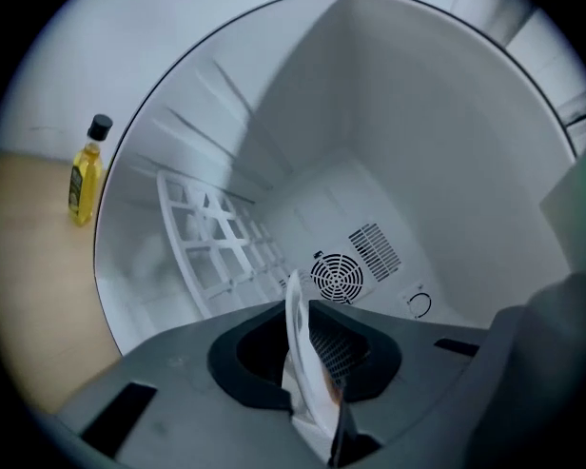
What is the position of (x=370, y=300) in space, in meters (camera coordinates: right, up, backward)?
(0.117, -0.101, -0.191)

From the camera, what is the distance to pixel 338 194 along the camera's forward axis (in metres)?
0.20

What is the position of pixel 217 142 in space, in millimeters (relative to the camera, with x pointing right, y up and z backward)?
(-63, 75, -98)

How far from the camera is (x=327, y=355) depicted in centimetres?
8.0

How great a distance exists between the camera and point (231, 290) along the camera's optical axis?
111 mm

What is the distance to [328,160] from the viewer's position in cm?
20.4

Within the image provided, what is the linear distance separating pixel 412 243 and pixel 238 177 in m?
0.25

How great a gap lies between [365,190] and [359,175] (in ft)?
0.09

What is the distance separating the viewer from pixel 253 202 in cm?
21.9

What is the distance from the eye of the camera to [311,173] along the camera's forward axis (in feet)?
0.69

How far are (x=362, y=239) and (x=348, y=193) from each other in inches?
2.80

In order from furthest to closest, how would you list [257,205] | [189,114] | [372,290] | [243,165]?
[257,205] → [372,290] → [243,165] → [189,114]

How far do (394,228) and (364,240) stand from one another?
0.158ft

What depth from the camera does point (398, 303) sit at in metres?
0.18

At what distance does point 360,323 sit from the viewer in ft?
0.20

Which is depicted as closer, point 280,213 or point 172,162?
point 172,162

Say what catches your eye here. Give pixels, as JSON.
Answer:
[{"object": "white plate", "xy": [306, 401]}, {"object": "white wire rack", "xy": [216, 239]}]

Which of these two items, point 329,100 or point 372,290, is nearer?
point 329,100
